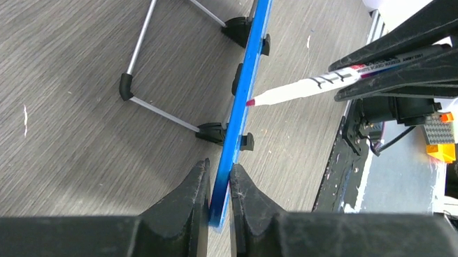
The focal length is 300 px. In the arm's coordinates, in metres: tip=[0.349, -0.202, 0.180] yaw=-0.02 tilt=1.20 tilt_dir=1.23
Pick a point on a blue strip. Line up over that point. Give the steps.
Blue strip: at (230, 154)
Spot straight below the gripper: (105, 181)
Offset right in the picture: about -0.005 m (measured in the arm's xy plane; from this camera angle, the point appears right of the landing spot)
Offset up in the picture: about 0.005 m
Picture right, in the arm's axes = (cos(yaw), sin(yaw)) = (cos(-0.02), sin(-0.02)) = (1.000, -0.020)
Picture up, in the arm's axes = (-sin(yaw), cos(yaw)) = (0.020, 1.000)
Move = offset right * picture right + offset up * picture up = -0.005 * (1.000, -0.020) + 0.005 * (0.020, 1.000) = (-0.005, 0.005) m
New position = tip + move = (0.349, -0.202) + (-0.005, 0.005) = (0.344, -0.197) m
Length of the move = sqrt((-0.005)^2 + 0.005^2) = 0.007 m
Lined up before moving (within 0.02 m)? 0.007 < 0.02, so yes
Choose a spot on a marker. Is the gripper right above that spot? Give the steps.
Marker: at (316, 84)
Spot straight below the gripper: (105, 181)
Offset right in the picture: about 0.050 m
Offset up in the picture: about 0.048 m
Picture right, in the arm's axes = (cos(yaw), sin(yaw)) = (cos(-0.02), sin(-0.02)) = (1.000, -0.020)
Picture up, in the arm's axes = (-sin(yaw), cos(yaw)) = (0.020, 1.000)
Move = offset right * picture right + offset up * picture up = 0.050 * (1.000, -0.020) + 0.048 * (0.020, 1.000) = (0.051, 0.047) m
New position = tip + move = (0.349, -0.202) + (0.051, 0.047) = (0.400, -0.155) m
Length of the move = sqrt(0.051^2 + 0.047^2) = 0.069 m
Lined up (within 0.02 m)? 0.069 >= 0.02, so no
